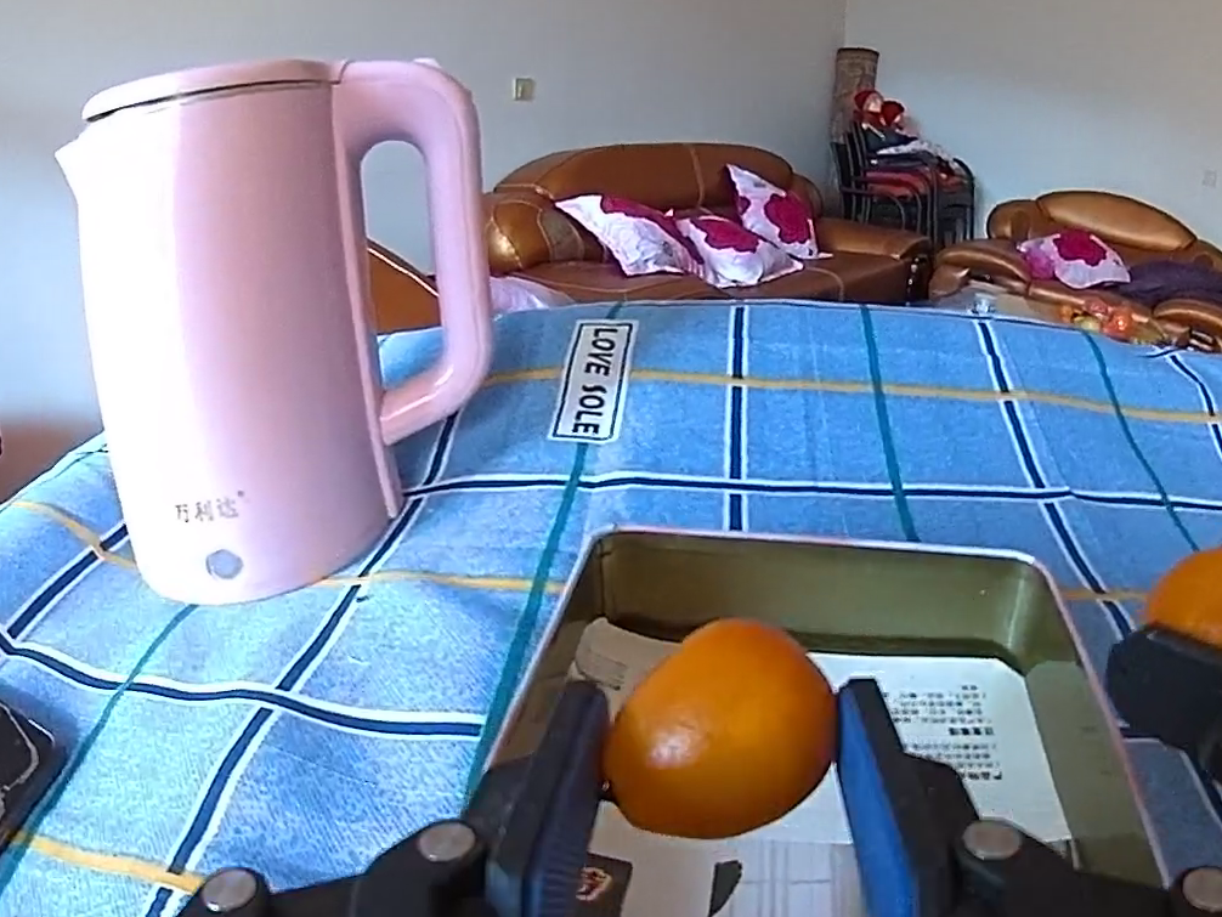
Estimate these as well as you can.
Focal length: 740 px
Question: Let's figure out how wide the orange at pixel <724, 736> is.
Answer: About 3.7 centimeters, judging by the image.

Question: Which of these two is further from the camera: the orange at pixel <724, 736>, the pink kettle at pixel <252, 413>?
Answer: The pink kettle sits farther back.

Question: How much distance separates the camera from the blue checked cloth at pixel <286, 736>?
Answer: That's 19.5 centimeters.

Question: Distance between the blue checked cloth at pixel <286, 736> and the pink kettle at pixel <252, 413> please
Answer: It comes to 12.7 centimeters.

